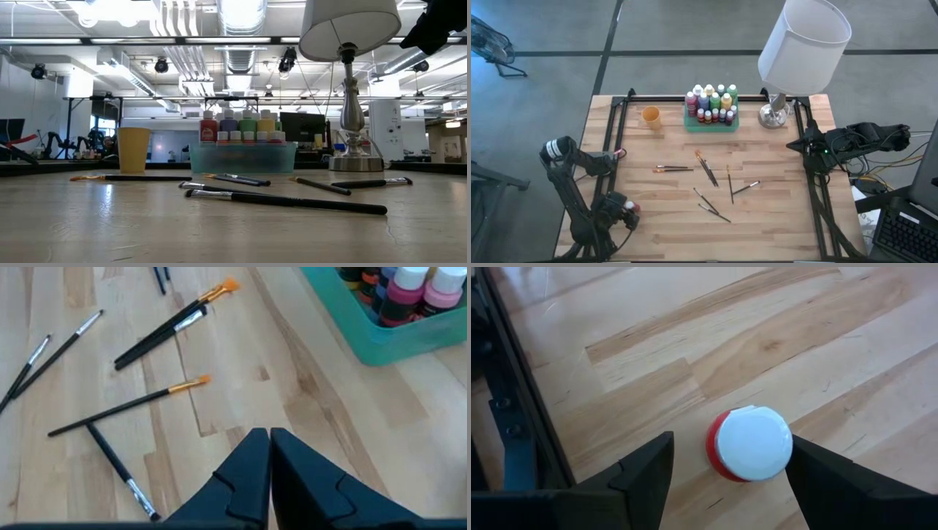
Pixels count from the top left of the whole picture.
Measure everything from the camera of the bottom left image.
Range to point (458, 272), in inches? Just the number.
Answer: 12.4
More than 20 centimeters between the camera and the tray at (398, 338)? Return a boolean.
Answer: True
